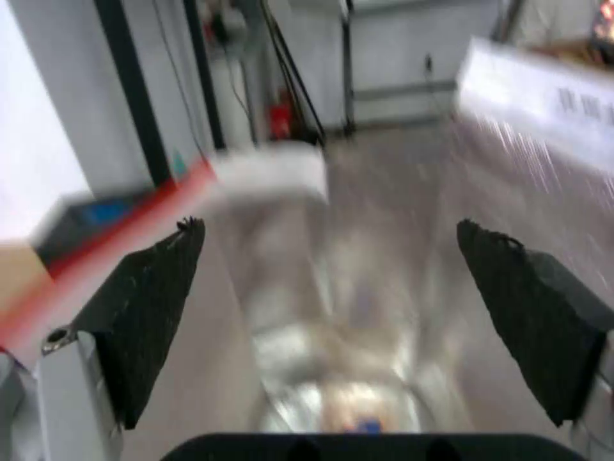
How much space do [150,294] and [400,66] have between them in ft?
9.896

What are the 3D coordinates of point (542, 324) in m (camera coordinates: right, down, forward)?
(0.063, 0.019, 0.085)

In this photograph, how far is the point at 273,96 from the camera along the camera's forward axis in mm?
2621

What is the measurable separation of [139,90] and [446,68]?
273.1 centimetres

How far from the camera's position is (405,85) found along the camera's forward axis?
9.297ft

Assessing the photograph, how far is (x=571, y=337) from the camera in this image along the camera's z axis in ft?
0.250

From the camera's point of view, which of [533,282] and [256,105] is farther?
[256,105]

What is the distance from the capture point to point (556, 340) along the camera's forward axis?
8.1 cm

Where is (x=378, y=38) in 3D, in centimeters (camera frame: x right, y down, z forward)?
(58.9, -124.4, 266.2)

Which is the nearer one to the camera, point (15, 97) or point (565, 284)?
point (565, 284)

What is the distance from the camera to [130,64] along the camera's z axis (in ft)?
2.261

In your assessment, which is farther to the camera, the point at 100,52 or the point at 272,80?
the point at 272,80

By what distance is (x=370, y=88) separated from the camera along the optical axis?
9.350 ft

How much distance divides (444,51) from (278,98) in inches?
57.82

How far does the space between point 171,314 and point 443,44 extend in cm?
309.3

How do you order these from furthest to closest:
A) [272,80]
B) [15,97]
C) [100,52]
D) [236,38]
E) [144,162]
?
[272,80] → [236,38] → [144,162] → [100,52] → [15,97]

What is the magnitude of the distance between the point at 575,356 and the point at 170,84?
3.833 ft

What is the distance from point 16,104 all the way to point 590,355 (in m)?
0.862

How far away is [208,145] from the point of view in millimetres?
1311

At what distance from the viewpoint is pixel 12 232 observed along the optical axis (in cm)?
74.9

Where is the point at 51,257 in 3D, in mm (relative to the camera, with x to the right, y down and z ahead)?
(-480, 34, 573)

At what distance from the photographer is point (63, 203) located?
2.323 ft

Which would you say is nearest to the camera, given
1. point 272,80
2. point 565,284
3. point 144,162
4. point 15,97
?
point 565,284
